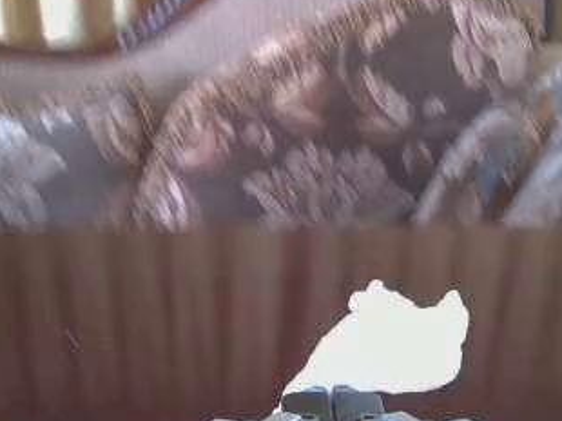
1. need distance point (310, 91) to point (504, 29)
[A] 37 cm [B] 78 cm
A
2. What margin of depth does point (504, 29) have over point (532, 131)?
[A] 5 cm [B] 2 cm [C] 10 cm [D] 21 cm
D
3. Estimate the camera's range to point (535, 153).
[A] 53 cm [B] 100 cm
B
4. is point (336, 78) further away than 85 cm from cam
[A] Yes [B] No
A
5. Which one's nearer, point (310, 91) or point (501, 137)?
[A] point (501, 137) [B] point (310, 91)
A
